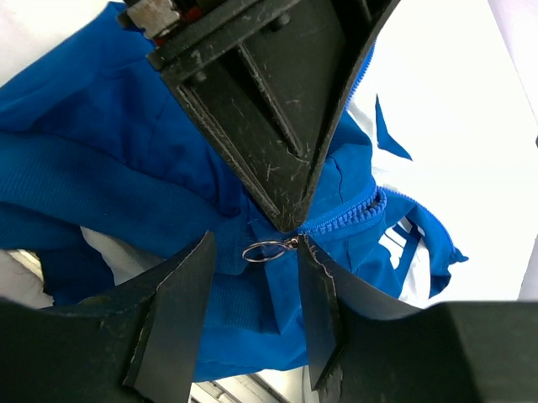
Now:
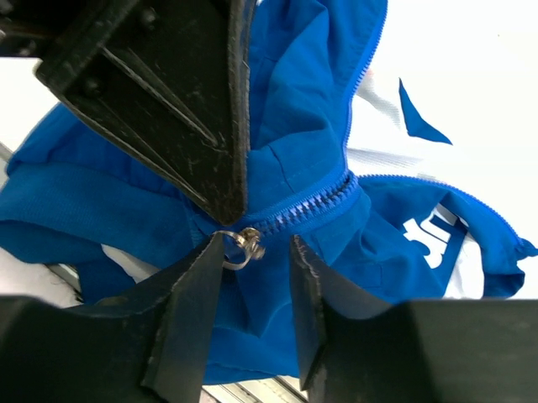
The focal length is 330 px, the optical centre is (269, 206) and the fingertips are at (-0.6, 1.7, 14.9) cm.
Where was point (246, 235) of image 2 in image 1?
[290, 241]
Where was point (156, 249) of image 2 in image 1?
[164, 241]
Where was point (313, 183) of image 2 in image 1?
[357, 194]
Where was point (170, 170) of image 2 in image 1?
[250, 174]
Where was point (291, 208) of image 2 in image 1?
[338, 217]
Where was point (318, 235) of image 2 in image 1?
[350, 242]
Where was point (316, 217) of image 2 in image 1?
[353, 226]
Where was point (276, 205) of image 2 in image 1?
[327, 213]
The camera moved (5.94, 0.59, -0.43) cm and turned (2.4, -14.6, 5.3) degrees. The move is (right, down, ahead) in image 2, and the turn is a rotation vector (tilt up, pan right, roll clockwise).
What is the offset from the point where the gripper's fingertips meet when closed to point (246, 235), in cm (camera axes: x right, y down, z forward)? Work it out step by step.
In image 1: (290, 241)
Lens distortion: small
Corrected for the turn = (290, 241) rotated by (-2.4, 14.6, -5.3) degrees = (382, 251)
Shift in x = 382 − 246 = 136 px
Pixels from centre = 382 − 269 = 113 px
Depth = (focal length × move right − pixels from centre × move ahead) / shift = (330 × 5.94 − 113 × (-0.43)) / 136 = (1960.2 − (-48.59)) / 136 = 2008.79 / 136 = 14.8 cm
Right of the camera = (x − centre x) × depth / focal length = (246 − 269) × 14.8 / 330 = -1.0 cm
Down from the camera = (y − centre y) × depth / focal length = (235 − 206) × 14.8 / 330 = 1.3 cm
From the fingertips = (right, down, depth) − fingertips = (-1.0, 1.3, 14.8) − (-0.6, 1.7, 14.9) = (-0.4, -0.4, -0.1) cm
Between the fingers? yes
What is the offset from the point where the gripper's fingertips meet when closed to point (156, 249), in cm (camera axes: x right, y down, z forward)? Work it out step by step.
In image 1: (164, 241)
Lens distortion: small
Corrected for the turn = (164, 241) rotated by (-2.4, 14.6, -5.3) degrees = (255, 259)
Shift in x = 255 − 156 = 99 px
Pixels from centre = 255 − 269 = -14 px
Depth = (focal length × move right − pixels from centre × move ahead) / shift = (330 × 5.94 − (-14) × (-0.43)) / 99 = (1960.2 − 6.02) / 99 = 1954.18 / 99 = 19.7 cm
Right of the camera = (x − centre x) × depth / focal length = (156 − 269) × 19.7 / 330 = -6.7 cm
Down from the camera = (y − centre y) × depth / focal length = (249 − 206) × 19.7 / 330 = 2.6 cm
From the fingertips = (right, down, depth) − fingertips = (-6.7, 2.6, 19.7) − (-0.6, 1.7, 14.9) = (-6.1, 0.9, 4.8) cm
Between the fingers? no
